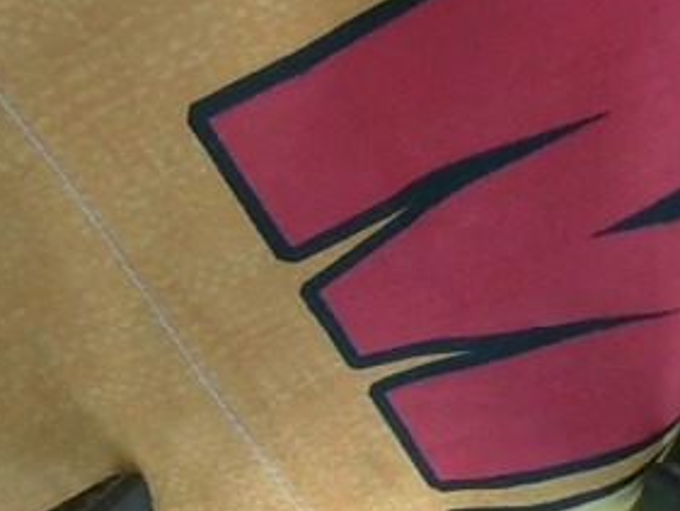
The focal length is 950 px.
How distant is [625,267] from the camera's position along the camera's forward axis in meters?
0.126

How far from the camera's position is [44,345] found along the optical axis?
123mm

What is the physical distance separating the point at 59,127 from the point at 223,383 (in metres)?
0.041

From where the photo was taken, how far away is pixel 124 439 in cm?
13.3

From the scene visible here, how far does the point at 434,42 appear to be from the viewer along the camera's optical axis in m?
0.109

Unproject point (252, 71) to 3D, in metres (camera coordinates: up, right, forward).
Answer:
(0.020, -0.010, 0.108)

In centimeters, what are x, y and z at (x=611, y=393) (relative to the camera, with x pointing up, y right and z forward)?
(-2.0, 4.0, 13.8)

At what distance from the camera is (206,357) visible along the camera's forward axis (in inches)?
4.99

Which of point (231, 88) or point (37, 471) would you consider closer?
point (231, 88)

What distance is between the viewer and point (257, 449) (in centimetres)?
13.6

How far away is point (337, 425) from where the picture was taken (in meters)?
0.135

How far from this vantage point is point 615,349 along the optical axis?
0.133 metres

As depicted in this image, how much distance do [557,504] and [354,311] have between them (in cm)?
5.2

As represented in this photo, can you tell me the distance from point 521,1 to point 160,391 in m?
0.068

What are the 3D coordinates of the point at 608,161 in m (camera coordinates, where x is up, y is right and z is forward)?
(0.012, 0.033, 0.118)

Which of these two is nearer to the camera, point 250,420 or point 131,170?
point 131,170

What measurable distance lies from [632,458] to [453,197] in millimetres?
57

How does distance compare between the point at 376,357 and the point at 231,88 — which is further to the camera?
the point at 376,357

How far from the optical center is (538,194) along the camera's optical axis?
11.9 centimetres

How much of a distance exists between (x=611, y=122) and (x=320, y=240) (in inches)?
1.50
